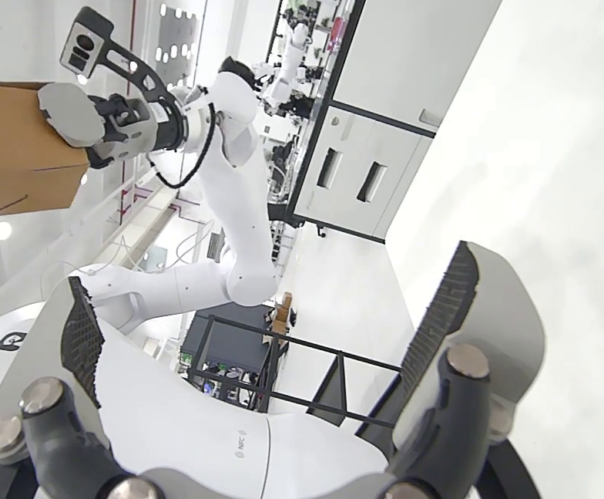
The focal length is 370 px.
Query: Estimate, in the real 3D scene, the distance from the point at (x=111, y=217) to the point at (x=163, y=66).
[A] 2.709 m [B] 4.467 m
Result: [A] 2.709 m
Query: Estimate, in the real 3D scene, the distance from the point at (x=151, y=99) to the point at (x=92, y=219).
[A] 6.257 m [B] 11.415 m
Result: [A] 6.257 m
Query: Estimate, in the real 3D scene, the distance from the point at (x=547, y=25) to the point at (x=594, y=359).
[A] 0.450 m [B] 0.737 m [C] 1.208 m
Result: [A] 0.450 m
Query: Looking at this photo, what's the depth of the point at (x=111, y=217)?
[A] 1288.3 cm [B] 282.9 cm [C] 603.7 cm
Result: [C] 603.7 cm
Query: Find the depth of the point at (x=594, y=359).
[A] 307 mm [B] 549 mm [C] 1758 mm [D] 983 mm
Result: [A] 307 mm
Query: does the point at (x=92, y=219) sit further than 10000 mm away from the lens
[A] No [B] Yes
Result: [A] No
